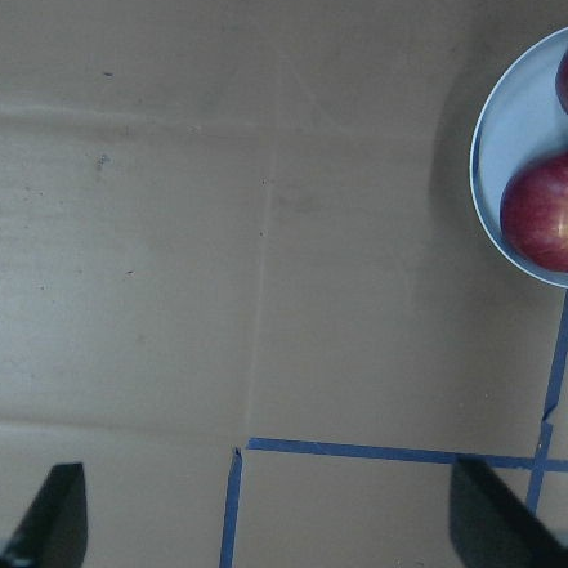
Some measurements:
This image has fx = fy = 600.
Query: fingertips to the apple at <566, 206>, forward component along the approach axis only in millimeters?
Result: 212
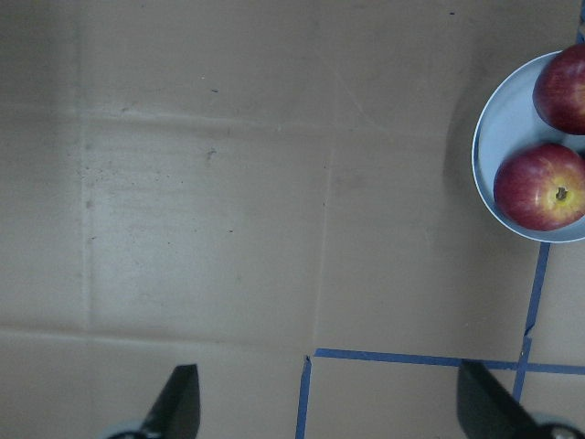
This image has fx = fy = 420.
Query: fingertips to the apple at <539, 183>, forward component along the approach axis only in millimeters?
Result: 211
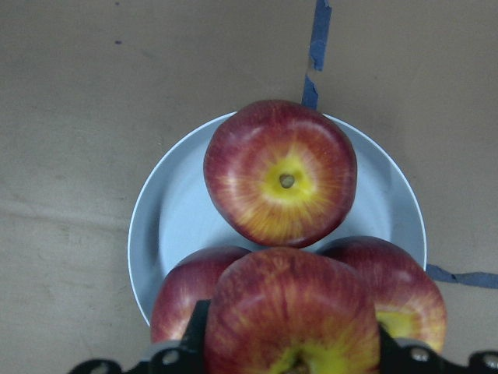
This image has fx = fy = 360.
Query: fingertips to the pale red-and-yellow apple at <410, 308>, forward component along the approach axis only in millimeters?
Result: 9
